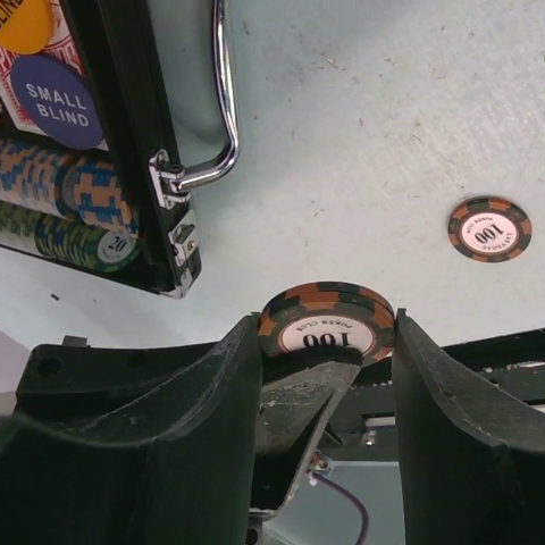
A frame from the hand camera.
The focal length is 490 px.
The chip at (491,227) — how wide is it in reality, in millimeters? 39
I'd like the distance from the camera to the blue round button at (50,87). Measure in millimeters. 224
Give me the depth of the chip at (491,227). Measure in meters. 0.239
